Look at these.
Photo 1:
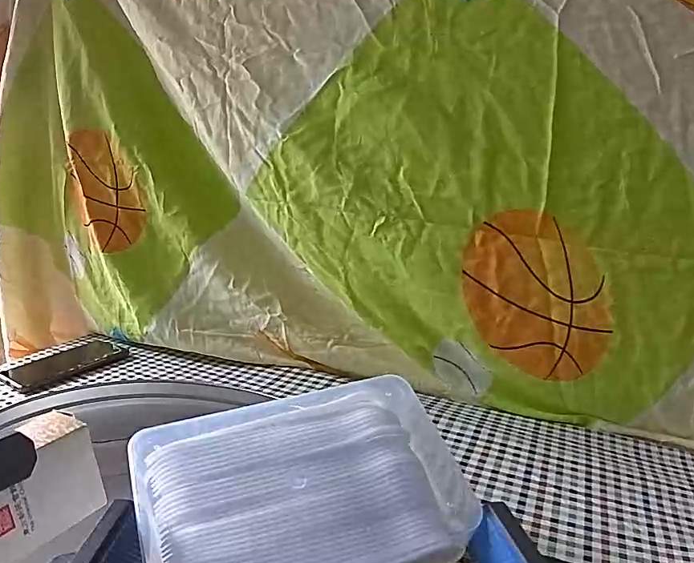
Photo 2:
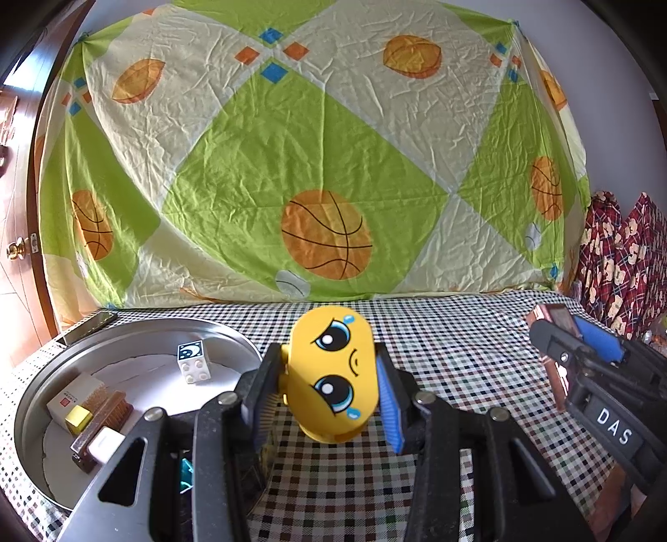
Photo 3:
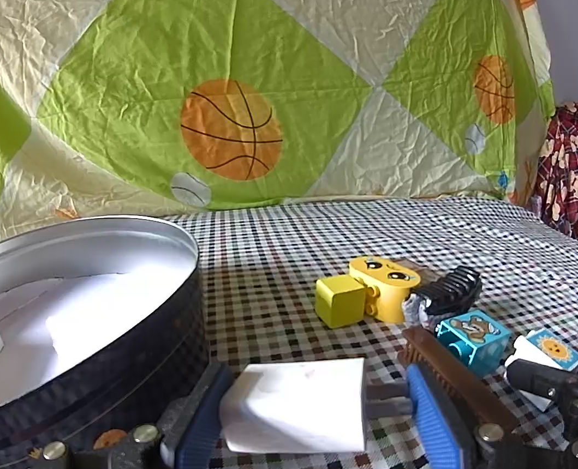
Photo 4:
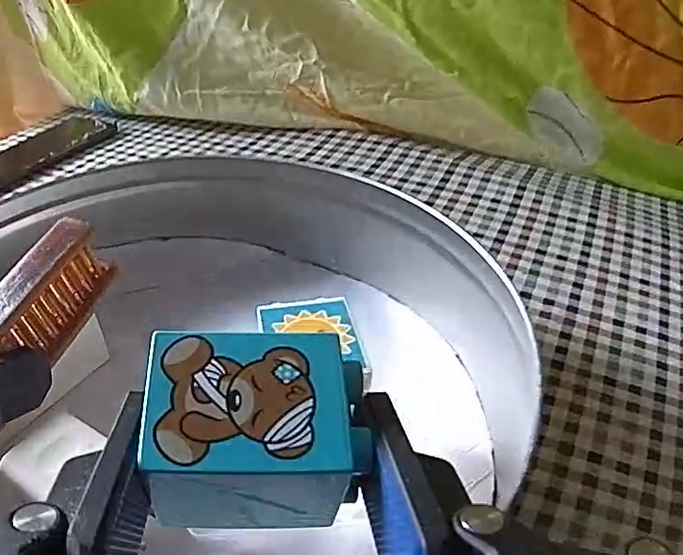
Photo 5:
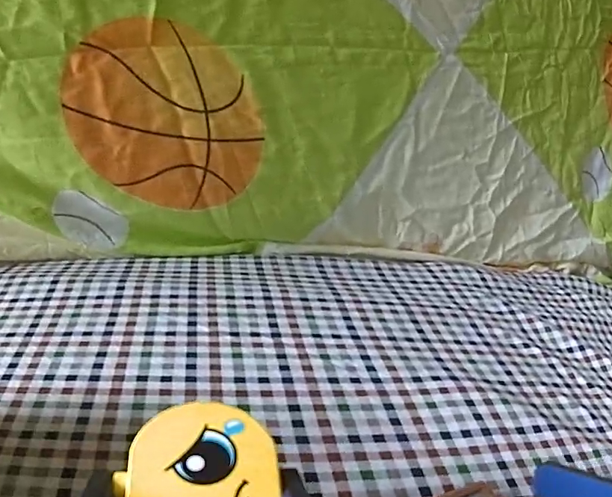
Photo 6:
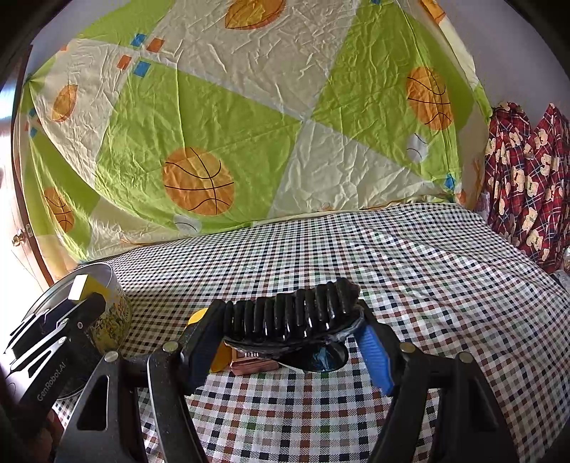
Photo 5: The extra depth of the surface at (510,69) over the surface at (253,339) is 11.1 centimeters.
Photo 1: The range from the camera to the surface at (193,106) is 52.0 centimeters.
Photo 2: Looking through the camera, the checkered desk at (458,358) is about 28.8 centimeters away.
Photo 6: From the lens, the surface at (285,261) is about 33.5 centimeters away.
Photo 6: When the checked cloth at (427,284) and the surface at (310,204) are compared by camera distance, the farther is the surface at (310,204).
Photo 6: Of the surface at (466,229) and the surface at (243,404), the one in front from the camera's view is the surface at (243,404).
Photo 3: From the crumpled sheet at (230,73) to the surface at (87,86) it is 21.2 centimeters.
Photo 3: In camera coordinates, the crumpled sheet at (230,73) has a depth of 44.6 centimeters.
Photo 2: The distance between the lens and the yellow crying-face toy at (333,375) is 10.2 centimeters.
